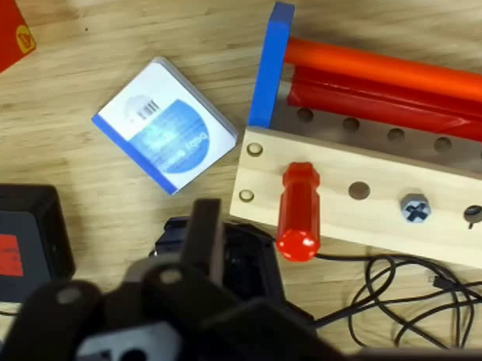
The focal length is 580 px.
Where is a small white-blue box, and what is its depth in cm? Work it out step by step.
Location: (159, 120)
Edges: (125, 86), (207, 168)
Size in the image = sqrt((207 - 125)**2 + (168 - 86)**2) = 116 px
True size ~ 9.8 cm
Depth = focal length * true size / size in the image = 580 * 9.8 / 116 = 49.0 cm
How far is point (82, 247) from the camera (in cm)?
58.0
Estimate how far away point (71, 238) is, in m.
0.58
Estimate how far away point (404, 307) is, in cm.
58.4
